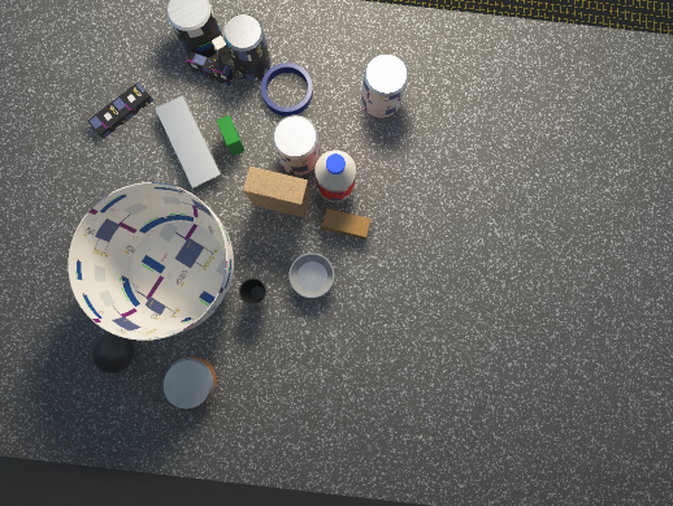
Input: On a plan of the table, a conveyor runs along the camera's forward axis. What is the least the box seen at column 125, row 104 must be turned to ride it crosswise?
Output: Approx. 41 deg.
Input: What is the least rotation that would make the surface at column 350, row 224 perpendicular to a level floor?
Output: Approx. 89 deg.
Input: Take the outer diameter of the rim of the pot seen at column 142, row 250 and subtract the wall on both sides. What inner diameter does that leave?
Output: Approx. 22.7 cm.
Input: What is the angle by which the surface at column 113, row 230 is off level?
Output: Approx. 79 deg.
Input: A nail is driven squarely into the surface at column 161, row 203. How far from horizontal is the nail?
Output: Approx. 12 deg.
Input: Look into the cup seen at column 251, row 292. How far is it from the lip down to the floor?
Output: Approx. 5.9 cm.
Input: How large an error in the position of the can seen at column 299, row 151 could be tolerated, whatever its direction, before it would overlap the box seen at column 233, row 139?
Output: Approx. 6.0 cm.
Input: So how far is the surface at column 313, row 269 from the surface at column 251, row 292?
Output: Approx. 11.4 cm.
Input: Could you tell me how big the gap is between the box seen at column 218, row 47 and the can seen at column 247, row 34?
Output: Approx. 0.8 cm.
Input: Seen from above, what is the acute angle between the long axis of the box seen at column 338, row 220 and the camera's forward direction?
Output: Approx. 78 deg.
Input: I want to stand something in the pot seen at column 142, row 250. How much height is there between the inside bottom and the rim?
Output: Approx. 16.3 cm.
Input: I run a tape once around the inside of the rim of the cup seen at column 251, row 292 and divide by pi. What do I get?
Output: Approx. 4.0 cm.
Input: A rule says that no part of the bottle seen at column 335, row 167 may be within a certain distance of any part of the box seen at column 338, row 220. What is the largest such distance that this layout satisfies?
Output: Approx. 1.8 cm.
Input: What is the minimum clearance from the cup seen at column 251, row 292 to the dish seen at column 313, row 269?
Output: Approx. 4.1 cm.
